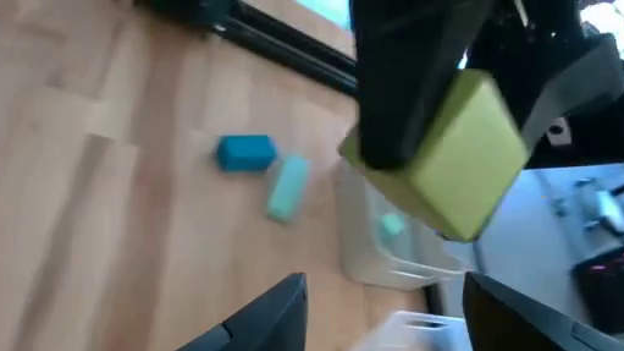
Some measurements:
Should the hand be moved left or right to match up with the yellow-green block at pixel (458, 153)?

right

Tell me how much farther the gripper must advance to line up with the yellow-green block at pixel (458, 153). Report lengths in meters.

0.006 m

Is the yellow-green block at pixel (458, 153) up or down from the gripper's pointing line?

up

